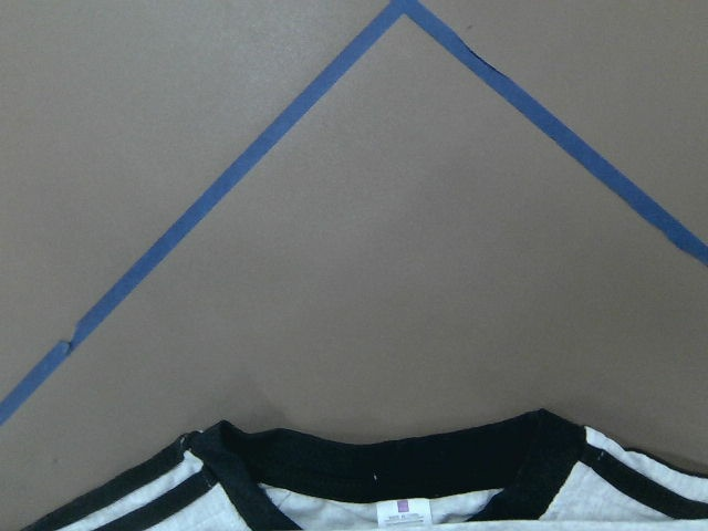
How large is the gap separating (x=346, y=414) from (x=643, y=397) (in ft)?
0.472

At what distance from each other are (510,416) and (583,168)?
13.0 cm

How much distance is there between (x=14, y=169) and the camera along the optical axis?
301 mm

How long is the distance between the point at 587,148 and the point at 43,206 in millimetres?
303

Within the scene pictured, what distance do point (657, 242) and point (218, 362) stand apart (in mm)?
231

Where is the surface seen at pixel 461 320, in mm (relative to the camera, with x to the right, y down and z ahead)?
(54, 29, 259)

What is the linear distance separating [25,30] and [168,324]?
0.667 ft

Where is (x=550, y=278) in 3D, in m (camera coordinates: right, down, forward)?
(0.097, 0.007, 0.256)

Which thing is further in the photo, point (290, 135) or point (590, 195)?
point (290, 135)

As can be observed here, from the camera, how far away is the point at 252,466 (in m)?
0.260

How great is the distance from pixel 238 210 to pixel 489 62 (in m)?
0.157

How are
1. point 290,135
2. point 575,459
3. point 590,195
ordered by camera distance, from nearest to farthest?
point 575,459 → point 590,195 → point 290,135

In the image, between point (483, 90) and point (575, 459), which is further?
point (483, 90)

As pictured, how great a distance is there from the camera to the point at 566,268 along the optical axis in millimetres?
255

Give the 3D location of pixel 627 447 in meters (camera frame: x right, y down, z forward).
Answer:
(0.130, 0.088, 0.243)

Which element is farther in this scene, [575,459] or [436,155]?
[436,155]

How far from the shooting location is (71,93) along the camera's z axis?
30.1 centimetres

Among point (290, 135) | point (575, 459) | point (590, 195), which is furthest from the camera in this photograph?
point (290, 135)

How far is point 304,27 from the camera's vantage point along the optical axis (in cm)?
29.0

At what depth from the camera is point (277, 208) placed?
27.9cm

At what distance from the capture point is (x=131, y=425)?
27.6 cm

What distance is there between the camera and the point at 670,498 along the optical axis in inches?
8.98

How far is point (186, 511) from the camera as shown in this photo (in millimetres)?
264
